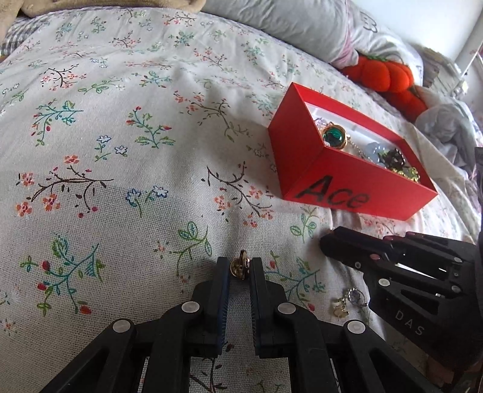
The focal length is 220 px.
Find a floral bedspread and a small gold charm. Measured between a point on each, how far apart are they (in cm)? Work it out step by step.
Floral bedspread: pixel (138, 171), depth: about 12.4 cm
Small gold charm: pixel (238, 266), depth: about 11.8 cm
Difference in the image plane: about 8.1 cm
Depth difference = 12.4 - 11.8 = 0.6 cm
Distance = sqrt(difference in the image plane^2 + depth difference^2) = sqrt(8.1^2 + 0.6^2) = 8.1 cm
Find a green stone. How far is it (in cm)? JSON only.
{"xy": [334, 137], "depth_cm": 16.7}
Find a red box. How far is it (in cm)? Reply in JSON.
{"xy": [316, 173], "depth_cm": 14.7}
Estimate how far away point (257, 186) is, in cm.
16.2
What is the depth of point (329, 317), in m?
0.120
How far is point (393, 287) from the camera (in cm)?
9.2
